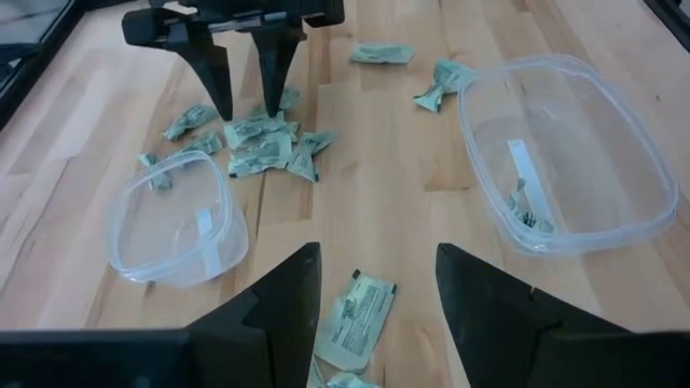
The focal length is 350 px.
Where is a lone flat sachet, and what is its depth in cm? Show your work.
Position in the image: (358, 316)
Opposite edges: (334, 366), (372, 277)
Apparent size = sqrt((372 - 334)**2 + (366 - 277)**2) = 97 px
Actual size ~ 5.8 cm
Depth = focal length * actual size / apparent size = 350 * 5.8 / 97 = 20.9 cm
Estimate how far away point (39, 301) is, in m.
0.28
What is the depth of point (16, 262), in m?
0.31
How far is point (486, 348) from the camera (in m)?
0.07
